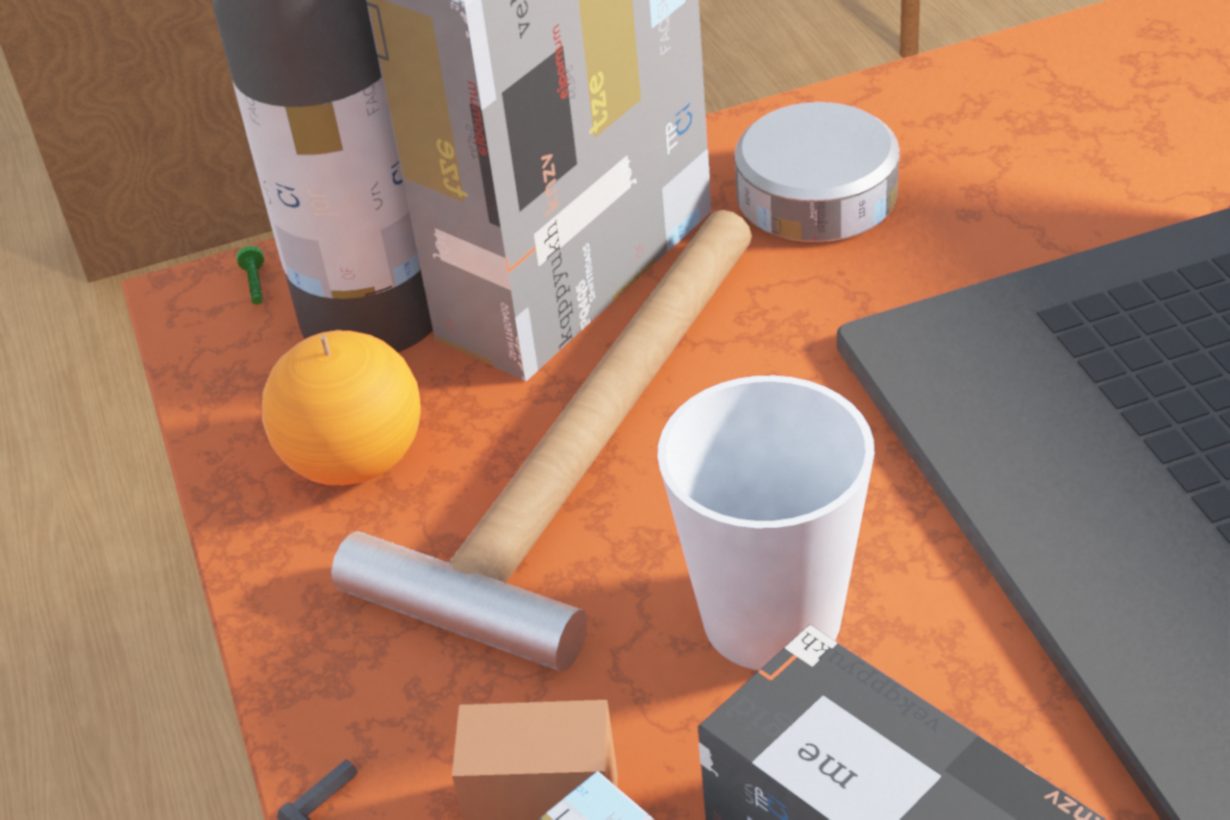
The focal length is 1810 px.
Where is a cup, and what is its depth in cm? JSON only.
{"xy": [767, 476], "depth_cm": 74.5}
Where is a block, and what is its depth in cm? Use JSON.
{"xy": [528, 756], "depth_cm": 65.8}
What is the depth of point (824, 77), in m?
2.702
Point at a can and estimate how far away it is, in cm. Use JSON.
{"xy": [817, 172], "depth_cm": 92.1}
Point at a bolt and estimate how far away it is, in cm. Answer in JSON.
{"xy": [251, 265], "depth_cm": 94.6}
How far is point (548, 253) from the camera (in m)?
0.850
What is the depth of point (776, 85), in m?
2.696
